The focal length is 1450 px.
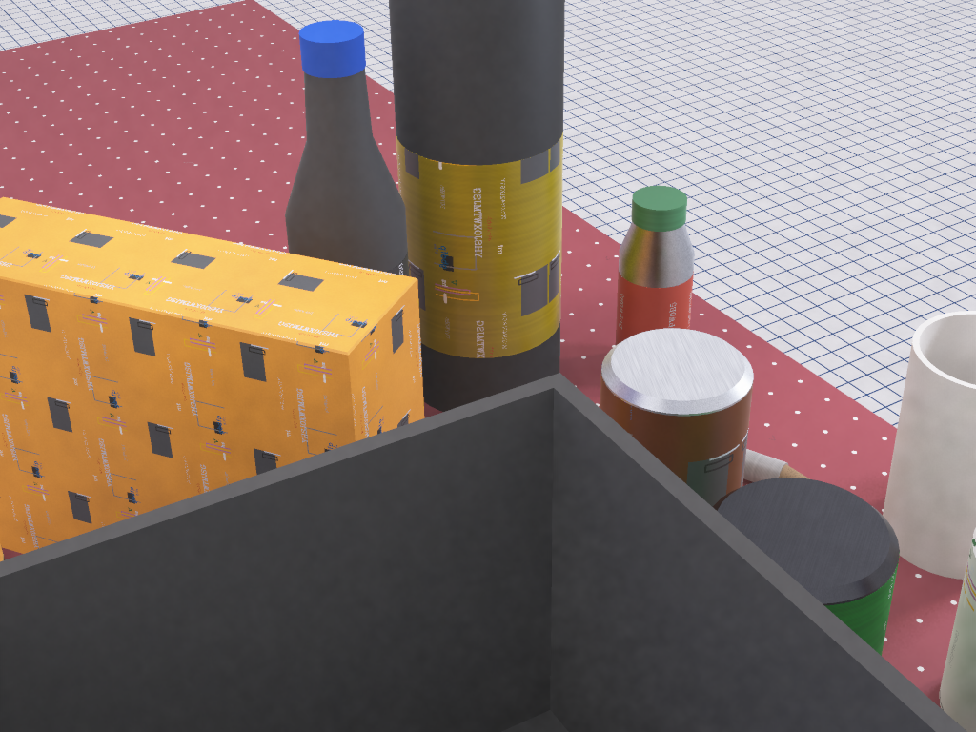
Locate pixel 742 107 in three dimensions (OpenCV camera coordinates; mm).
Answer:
(599, -610, 3413)

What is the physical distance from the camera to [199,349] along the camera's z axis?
1.953 feet

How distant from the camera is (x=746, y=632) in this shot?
1.512ft

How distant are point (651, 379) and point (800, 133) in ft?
9.145

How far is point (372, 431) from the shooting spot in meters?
0.602

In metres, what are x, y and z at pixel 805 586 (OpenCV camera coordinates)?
(0.116, 0.080, 0.527)

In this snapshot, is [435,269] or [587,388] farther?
[587,388]

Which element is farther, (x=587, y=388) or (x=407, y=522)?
(x=587, y=388)

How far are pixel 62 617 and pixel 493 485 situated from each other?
0.161 meters

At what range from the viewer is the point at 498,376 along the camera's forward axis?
79.6cm

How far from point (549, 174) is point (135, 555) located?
353 mm

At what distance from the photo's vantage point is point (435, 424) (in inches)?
20.18

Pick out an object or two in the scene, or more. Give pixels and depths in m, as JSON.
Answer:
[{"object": "box", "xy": [179, 366], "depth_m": 0.605}]

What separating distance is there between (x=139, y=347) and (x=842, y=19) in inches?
141.25

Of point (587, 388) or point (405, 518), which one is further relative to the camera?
point (587, 388)

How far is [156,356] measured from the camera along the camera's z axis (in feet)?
1.994

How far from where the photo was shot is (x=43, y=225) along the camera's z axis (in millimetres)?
660

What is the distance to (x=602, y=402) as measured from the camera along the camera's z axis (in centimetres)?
63.6
